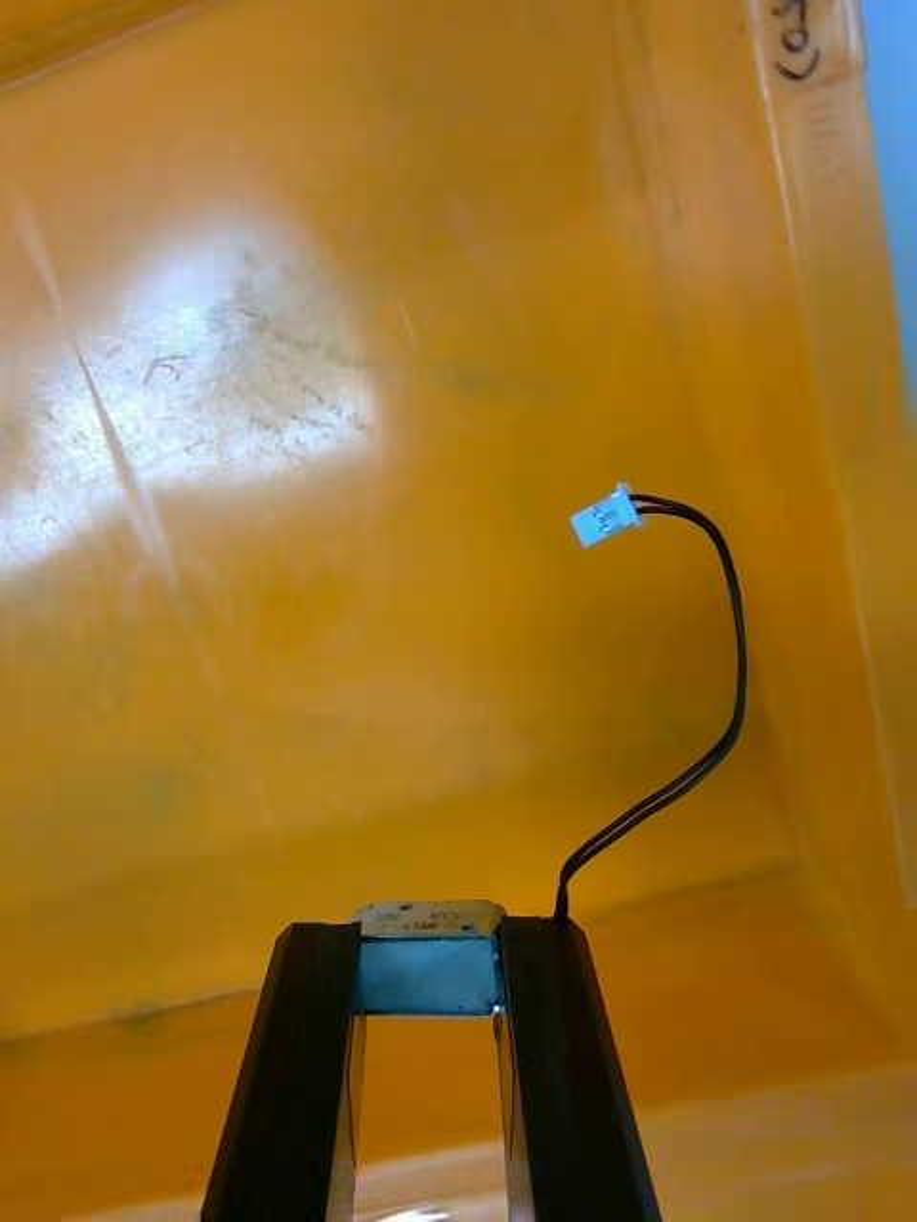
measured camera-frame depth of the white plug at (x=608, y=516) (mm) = 202
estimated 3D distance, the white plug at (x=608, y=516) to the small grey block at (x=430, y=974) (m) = 0.134
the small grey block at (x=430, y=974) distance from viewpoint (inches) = 3.9
